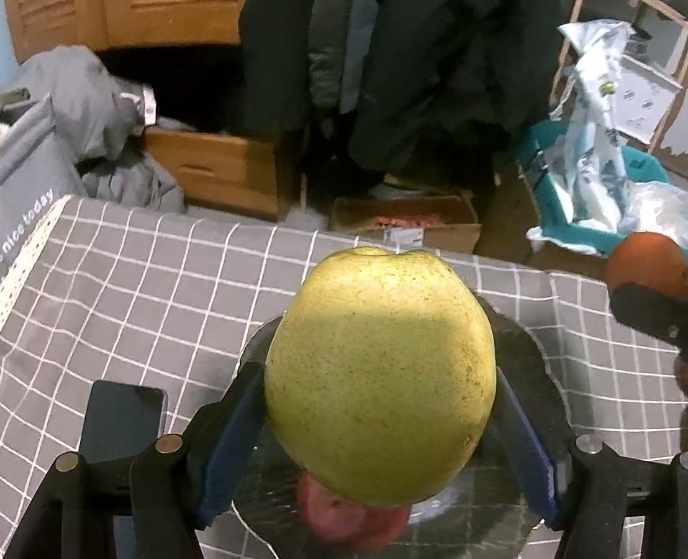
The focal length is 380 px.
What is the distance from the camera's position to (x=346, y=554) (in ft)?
0.72

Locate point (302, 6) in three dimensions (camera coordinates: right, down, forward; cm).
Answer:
(-6.3, -36.1, 41.1)

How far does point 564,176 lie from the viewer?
1.738 ft

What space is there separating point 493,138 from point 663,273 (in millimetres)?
502

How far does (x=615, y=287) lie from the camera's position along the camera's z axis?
138 millimetres

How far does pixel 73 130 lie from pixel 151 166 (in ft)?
0.85

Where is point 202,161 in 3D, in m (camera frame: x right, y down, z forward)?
(-0.311, -0.253, 0.762)

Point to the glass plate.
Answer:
(528, 525)

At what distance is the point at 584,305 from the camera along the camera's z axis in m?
0.34

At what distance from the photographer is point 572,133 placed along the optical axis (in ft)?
1.58

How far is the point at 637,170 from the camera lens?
612 mm

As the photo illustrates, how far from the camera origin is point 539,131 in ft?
1.86

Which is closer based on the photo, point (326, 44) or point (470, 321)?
point (470, 321)

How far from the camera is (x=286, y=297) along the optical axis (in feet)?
1.11

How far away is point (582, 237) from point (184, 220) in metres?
0.51

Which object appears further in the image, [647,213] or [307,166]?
[307,166]

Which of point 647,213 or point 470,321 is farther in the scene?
point 647,213

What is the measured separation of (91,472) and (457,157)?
946mm
